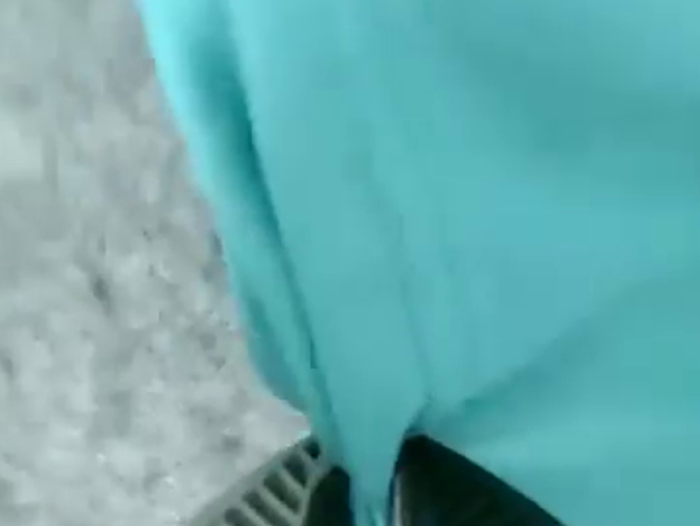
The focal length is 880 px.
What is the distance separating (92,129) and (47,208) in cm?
1.6

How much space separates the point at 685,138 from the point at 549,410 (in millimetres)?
48

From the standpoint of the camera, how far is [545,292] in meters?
0.138

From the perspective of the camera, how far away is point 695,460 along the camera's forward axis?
14.4 cm

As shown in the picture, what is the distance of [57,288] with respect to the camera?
0.508 feet

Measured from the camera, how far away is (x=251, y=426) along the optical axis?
16.4 cm

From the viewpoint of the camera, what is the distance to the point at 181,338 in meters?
0.158

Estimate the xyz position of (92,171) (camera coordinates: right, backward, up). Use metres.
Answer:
(-0.041, -0.146, 0.014)

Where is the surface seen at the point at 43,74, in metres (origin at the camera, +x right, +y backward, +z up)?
(-0.046, -0.140, 0.028)

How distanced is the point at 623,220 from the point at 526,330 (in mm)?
23

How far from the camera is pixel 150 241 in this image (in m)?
0.150

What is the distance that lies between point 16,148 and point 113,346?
0.037m

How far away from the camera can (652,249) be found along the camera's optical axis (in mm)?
136

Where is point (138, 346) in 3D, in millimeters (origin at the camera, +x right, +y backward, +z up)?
(-37, -159, -15)

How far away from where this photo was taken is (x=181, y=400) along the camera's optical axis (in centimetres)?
16.3

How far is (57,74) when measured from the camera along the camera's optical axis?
0.140 m

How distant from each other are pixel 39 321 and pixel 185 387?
0.027m

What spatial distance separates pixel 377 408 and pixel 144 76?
2.44 inches
